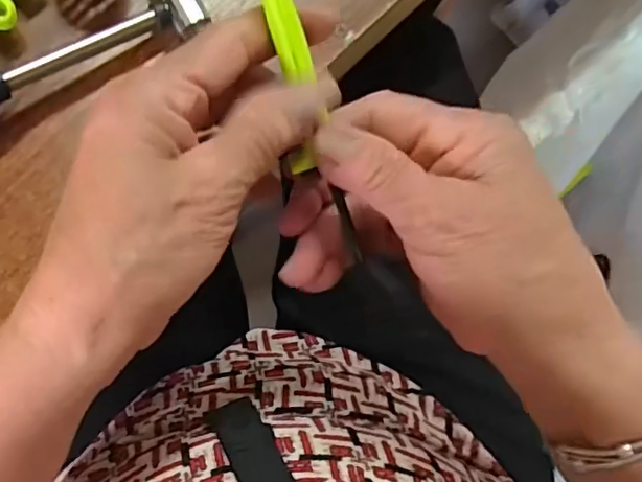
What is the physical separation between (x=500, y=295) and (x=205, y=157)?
11.6 cm

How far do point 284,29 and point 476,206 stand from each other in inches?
3.56

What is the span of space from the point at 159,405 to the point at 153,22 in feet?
0.703

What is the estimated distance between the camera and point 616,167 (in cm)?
95.5

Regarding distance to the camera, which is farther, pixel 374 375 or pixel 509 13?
pixel 509 13

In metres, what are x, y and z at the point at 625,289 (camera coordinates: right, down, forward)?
(0.479, 0.084, 1.058)

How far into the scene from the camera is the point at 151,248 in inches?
7.23

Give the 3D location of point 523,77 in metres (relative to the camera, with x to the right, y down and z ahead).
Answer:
(0.192, -0.157, 0.650)

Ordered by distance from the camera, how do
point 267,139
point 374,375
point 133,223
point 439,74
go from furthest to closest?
1. point 439,74
2. point 374,375
3. point 267,139
4. point 133,223

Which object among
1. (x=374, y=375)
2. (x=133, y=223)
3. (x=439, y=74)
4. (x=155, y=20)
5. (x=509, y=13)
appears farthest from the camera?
(x=509, y=13)

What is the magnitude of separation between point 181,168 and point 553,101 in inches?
20.57

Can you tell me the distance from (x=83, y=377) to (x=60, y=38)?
0.620ft

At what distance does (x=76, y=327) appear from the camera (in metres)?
0.179

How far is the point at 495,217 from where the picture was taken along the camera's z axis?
0.222 meters

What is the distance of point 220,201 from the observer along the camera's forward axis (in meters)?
0.196

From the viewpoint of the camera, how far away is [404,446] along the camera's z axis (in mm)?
304

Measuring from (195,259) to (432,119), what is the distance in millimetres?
106

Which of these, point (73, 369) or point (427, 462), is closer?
point (73, 369)

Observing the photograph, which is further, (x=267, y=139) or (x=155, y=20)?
(x=155, y=20)

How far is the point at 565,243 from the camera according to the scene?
0.228 meters

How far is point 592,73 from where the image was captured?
647 millimetres

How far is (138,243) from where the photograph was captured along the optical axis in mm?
182

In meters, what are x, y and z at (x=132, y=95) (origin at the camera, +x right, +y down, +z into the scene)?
(-0.064, -0.048, 0.195)
